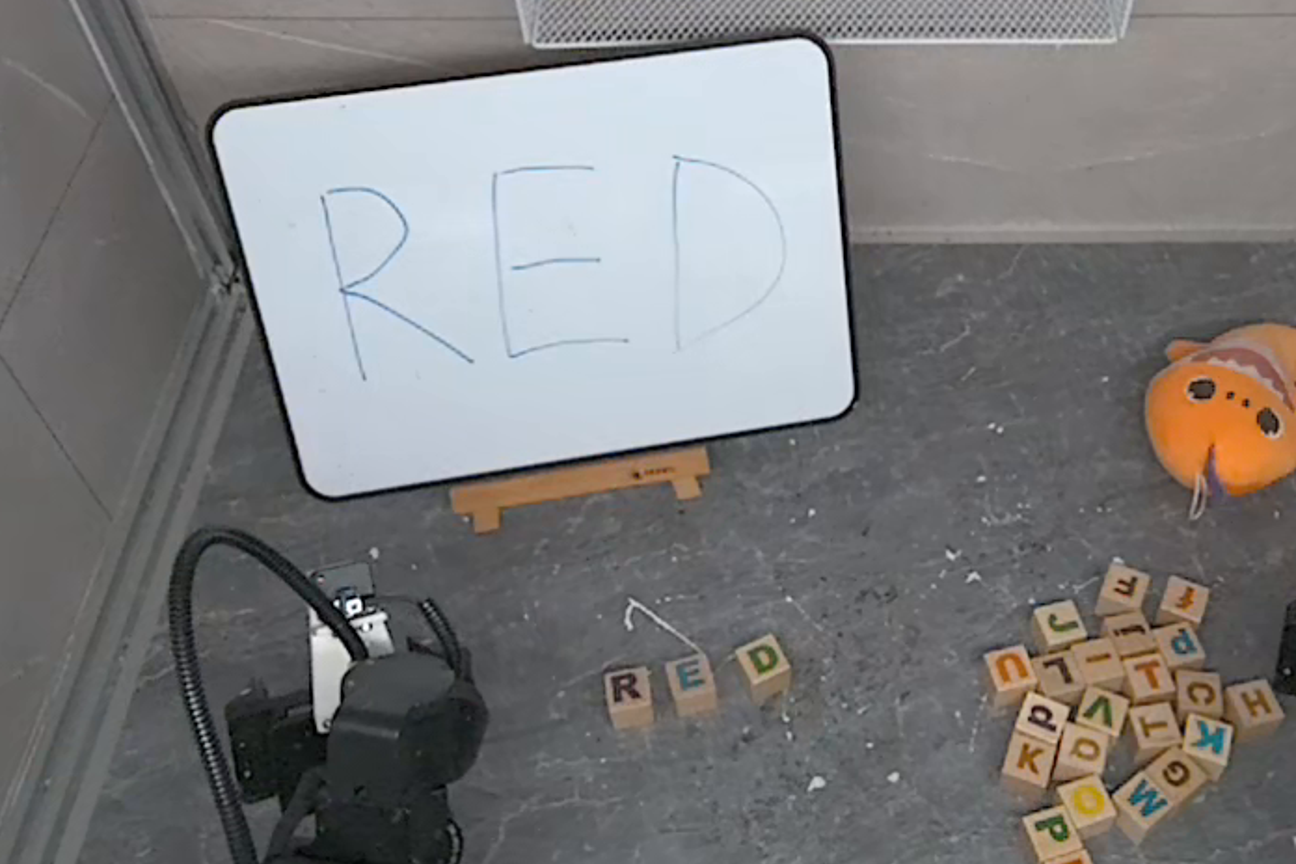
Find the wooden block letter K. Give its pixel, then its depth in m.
(1028, 768), 0.890 m
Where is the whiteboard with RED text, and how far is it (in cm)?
(455, 278), 94.6 cm
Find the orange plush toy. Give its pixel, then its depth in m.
(1233, 414), 1.009 m
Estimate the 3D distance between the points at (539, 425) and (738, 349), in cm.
15.4
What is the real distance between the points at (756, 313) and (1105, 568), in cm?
31.9
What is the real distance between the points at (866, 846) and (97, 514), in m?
0.67
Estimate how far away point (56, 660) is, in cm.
102.3
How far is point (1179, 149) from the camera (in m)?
1.20
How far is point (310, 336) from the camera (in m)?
0.94
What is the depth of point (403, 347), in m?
0.96
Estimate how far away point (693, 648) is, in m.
0.98
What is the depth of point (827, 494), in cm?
106.1
